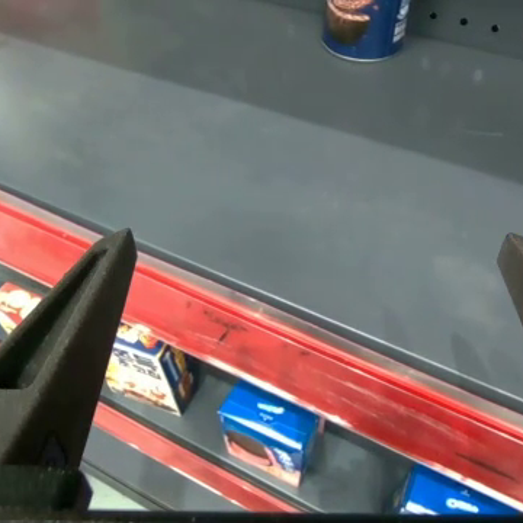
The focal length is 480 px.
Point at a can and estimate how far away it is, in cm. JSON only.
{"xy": [365, 22], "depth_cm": 35.7}
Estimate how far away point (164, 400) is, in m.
0.578
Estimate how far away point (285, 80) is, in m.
0.365
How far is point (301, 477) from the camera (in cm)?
52.0
